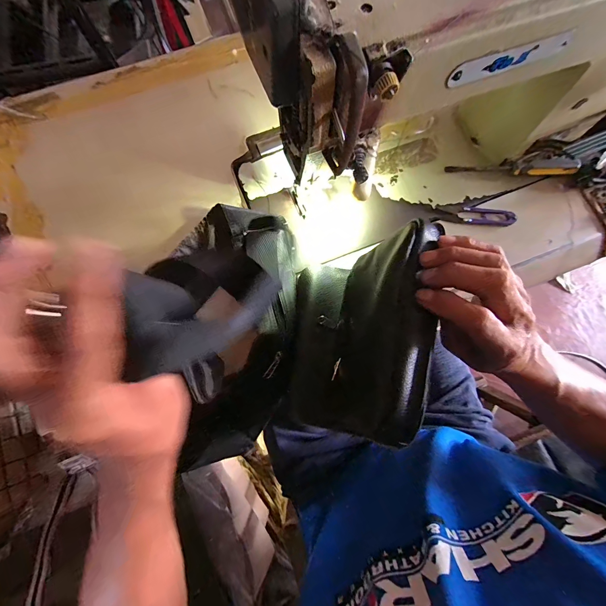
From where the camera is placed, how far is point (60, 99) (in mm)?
436

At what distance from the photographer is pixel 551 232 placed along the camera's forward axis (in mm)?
401

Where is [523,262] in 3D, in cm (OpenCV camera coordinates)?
(29.9, -5.5, 41.2)

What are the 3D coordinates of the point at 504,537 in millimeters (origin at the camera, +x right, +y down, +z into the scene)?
(167, 194, 251)

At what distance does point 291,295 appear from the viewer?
0.365m

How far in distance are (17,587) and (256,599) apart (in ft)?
1.669

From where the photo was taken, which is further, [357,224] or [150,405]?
[357,224]

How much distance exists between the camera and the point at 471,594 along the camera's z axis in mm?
212

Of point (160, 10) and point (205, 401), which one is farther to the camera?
point (160, 10)

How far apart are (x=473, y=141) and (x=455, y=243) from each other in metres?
0.303

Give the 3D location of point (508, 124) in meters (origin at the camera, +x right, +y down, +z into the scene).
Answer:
(0.259, -0.225, 0.382)

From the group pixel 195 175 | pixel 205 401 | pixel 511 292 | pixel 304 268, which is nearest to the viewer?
pixel 511 292

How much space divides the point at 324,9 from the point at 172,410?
269 mm

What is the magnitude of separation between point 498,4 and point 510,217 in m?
0.260

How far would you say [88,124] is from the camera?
432 mm

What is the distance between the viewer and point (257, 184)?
411 mm

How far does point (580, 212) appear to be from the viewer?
1.330 ft

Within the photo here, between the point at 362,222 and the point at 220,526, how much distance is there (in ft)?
2.362

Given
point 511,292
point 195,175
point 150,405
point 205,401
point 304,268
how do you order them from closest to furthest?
1. point 150,405
2. point 511,292
3. point 205,401
4. point 304,268
5. point 195,175

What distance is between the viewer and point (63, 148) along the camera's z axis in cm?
42.1

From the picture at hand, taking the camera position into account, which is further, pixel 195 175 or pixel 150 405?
pixel 195 175

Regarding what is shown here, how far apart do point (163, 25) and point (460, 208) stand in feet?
2.287

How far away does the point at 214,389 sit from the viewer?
0.336m
